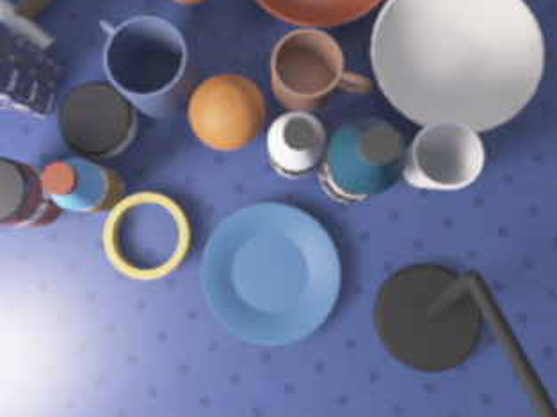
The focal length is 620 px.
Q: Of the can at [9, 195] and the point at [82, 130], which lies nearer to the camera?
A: The can at [9, 195]
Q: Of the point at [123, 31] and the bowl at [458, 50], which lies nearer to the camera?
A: The point at [123, 31]
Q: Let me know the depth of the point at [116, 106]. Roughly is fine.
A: 675 mm
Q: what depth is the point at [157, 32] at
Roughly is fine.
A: 643 mm
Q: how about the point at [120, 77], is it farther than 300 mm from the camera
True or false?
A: True
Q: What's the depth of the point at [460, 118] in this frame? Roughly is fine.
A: 693 mm
